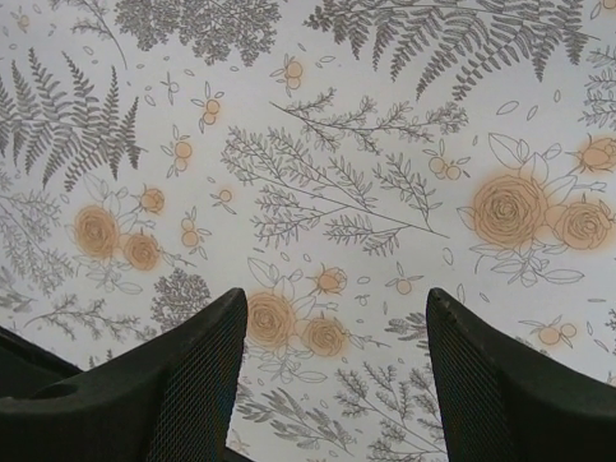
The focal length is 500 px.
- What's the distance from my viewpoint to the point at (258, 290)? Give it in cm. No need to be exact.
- roughly 34 cm
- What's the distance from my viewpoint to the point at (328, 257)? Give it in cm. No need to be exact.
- roughly 32 cm
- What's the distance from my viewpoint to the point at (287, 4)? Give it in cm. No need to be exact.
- roughly 31 cm
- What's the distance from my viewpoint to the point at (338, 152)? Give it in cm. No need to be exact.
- roughly 31 cm
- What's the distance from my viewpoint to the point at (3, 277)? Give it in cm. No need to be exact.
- roughly 42 cm
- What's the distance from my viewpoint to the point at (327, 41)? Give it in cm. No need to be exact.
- roughly 30 cm
